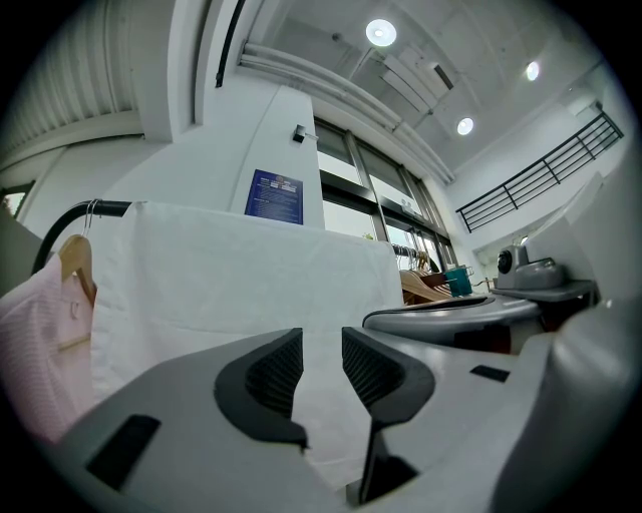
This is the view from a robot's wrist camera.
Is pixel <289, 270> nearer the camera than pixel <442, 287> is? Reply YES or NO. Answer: YES
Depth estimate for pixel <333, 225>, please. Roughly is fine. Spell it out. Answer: one hundred forty-one centimetres
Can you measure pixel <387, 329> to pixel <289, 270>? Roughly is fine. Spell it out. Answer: sixteen centimetres
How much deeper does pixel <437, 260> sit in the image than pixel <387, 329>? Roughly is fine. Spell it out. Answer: two hundred thirty-three centimetres
